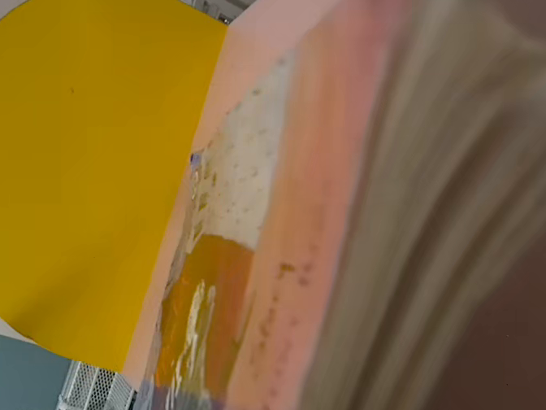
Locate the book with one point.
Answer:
[227, 406]

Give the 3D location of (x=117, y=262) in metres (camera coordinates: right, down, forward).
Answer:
(-0.090, 0.031, 0.301)

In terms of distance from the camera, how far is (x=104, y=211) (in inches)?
11.80

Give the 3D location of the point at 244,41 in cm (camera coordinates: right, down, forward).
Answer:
(-1.8, -7.6, 30.0)

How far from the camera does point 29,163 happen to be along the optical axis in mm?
283

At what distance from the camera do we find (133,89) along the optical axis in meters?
0.31

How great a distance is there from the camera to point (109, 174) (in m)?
0.30

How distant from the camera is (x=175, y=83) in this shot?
321mm

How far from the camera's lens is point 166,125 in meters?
0.32

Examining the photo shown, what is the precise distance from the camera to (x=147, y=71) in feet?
1.03

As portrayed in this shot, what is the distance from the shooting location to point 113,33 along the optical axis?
30.6 centimetres
